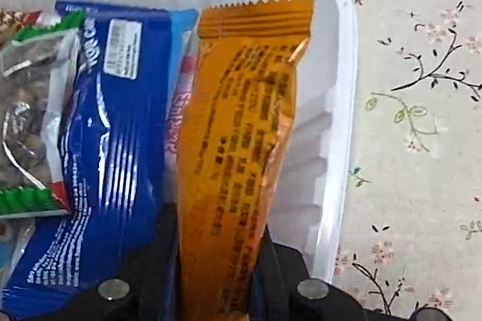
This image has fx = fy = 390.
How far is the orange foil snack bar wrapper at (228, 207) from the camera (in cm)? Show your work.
Actual size ~ 2.1 cm
Edge pixels: (178, 198), (266, 214)
Apparent size = sqrt((266 - 178)**2 + (214 - 198)**2) = 89 px
Depth = focal length * actual size / apparent size = 390 * 2.1 / 89 = 9.2 cm
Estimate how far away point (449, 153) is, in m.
0.14
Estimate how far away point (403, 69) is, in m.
0.15
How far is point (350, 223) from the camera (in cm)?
13.6
